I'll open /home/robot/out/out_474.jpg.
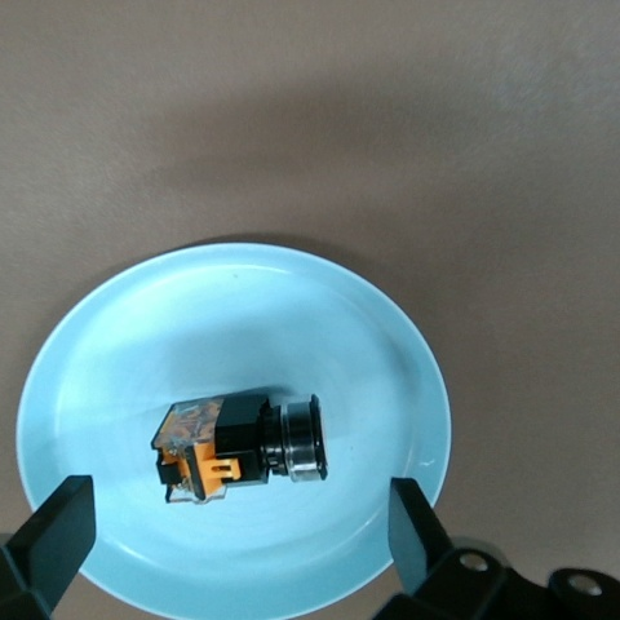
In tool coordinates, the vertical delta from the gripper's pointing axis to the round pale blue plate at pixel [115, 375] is 3.2 centimeters up.
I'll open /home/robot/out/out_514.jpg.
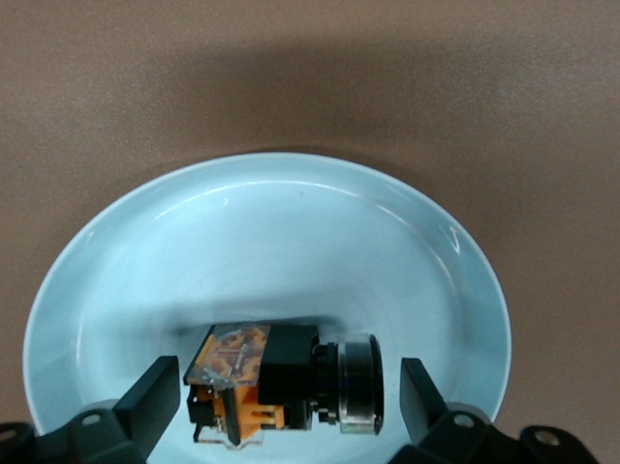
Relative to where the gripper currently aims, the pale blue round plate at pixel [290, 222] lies 0.2 centimeters right and 6.9 centimeters up.
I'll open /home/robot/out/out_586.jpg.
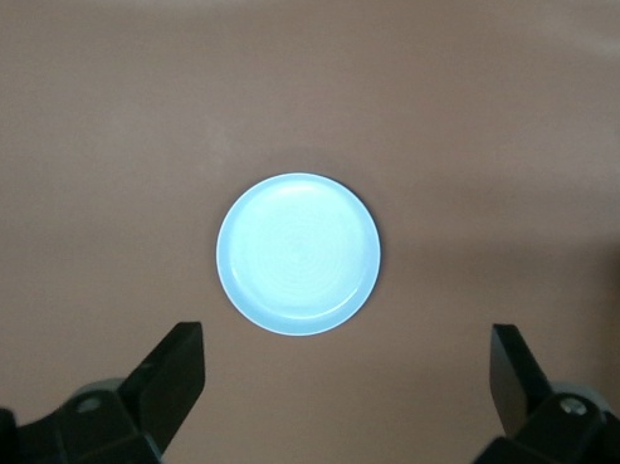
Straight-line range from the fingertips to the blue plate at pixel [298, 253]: 41.2 centimeters.
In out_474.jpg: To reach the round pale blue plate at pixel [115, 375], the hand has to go left.
